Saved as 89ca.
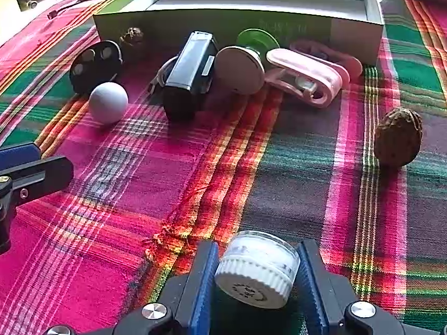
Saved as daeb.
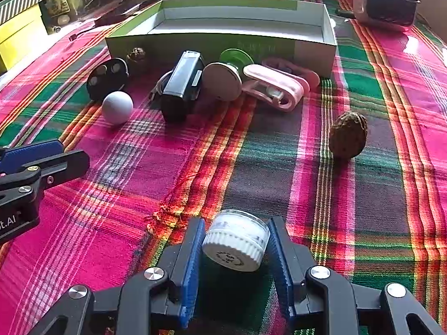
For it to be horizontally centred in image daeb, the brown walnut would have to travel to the left.
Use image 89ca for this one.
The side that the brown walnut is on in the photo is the right.
